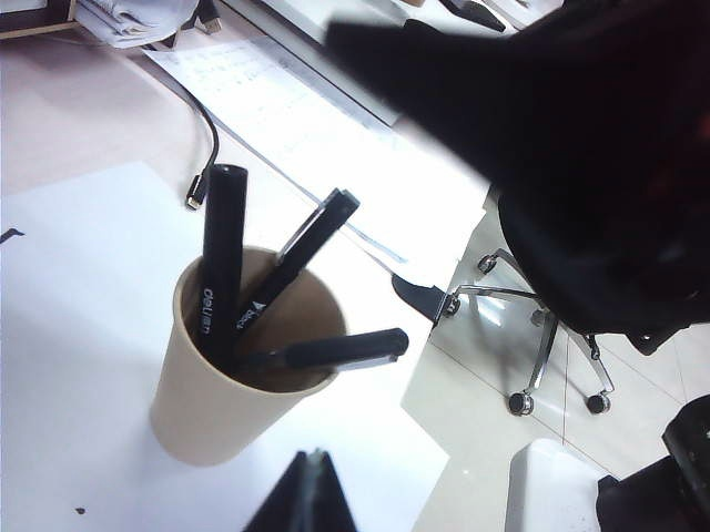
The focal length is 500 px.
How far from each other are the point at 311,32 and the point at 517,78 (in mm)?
492

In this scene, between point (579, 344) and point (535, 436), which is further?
point (579, 344)

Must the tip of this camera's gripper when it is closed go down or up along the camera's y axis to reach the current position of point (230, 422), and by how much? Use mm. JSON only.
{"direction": "down", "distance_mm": 25}

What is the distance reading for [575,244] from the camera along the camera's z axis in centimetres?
11.9

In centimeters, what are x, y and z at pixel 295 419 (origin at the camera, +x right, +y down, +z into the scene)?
(-3.9, 8.7, 28.8)

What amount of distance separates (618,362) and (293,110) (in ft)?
6.228

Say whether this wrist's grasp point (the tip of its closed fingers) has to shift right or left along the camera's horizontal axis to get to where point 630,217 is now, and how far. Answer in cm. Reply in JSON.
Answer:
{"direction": "right", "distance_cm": 6.7}

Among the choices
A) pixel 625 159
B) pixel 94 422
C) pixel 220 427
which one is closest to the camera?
pixel 625 159

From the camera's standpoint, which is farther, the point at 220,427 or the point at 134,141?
the point at 134,141

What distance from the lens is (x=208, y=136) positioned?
42.0 centimetres

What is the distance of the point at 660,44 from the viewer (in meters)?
0.105

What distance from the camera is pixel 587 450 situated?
1.554m

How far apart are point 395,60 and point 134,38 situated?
1.082 feet

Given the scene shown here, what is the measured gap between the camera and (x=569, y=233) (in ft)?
0.393

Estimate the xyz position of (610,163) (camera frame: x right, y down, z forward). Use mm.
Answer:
(55, -23, 114)

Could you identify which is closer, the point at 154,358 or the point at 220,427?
the point at 220,427

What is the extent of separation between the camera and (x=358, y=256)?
1.361 feet

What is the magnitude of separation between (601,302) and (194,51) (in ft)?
3.703

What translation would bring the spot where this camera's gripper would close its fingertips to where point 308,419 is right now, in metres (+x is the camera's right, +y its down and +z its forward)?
(-0.023, 0.051, 0.198)

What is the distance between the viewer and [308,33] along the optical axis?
55.5 cm

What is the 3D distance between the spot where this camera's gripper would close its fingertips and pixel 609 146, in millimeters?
93

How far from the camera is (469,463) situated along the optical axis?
1.293 meters

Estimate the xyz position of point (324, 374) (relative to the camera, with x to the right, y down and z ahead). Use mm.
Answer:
(-16, 42, 200)

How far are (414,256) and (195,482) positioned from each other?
26.8 centimetres

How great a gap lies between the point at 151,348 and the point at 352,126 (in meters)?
0.359

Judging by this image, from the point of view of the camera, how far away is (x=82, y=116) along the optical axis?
0.363m

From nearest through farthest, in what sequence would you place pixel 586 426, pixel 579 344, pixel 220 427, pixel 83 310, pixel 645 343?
pixel 220 427 → pixel 83 310 → pixel 645 343 → pixel 586 426 → pixel 579 344
